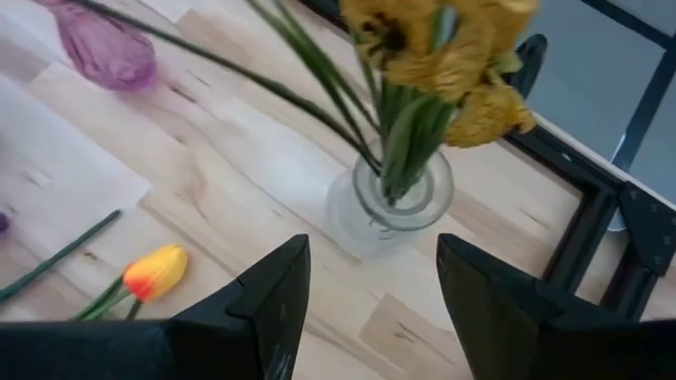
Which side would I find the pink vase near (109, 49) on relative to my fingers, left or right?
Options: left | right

left

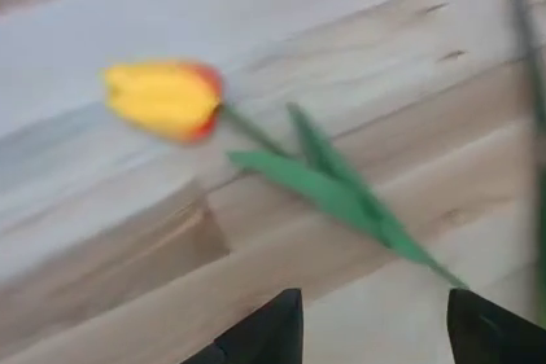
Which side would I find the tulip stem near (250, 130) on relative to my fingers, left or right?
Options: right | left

left

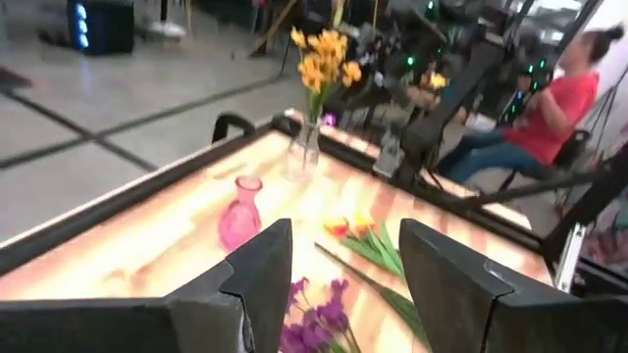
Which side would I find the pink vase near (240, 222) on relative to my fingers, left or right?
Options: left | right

left

